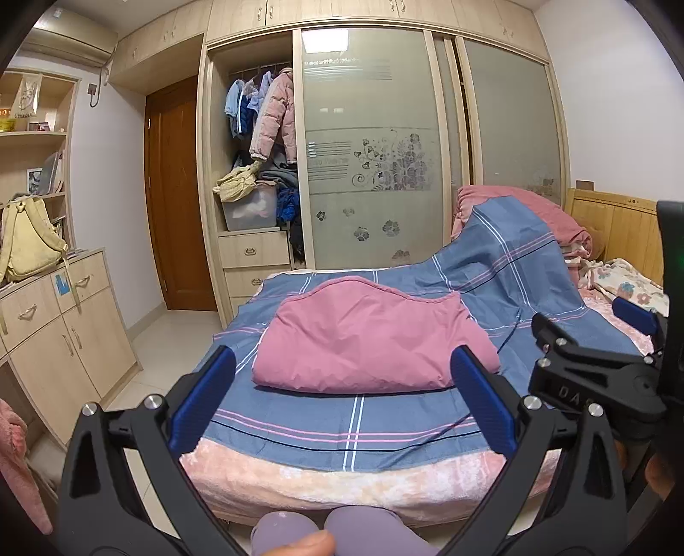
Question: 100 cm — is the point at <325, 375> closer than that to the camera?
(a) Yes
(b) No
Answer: a

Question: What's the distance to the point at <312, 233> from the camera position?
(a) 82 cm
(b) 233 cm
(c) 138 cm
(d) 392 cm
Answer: c

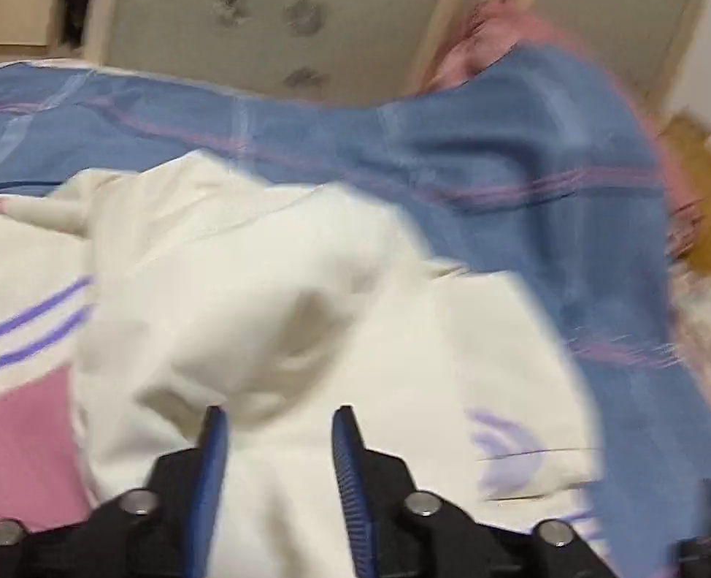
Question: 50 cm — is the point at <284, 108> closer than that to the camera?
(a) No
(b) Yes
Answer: a

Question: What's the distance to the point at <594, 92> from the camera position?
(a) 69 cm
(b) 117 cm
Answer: a

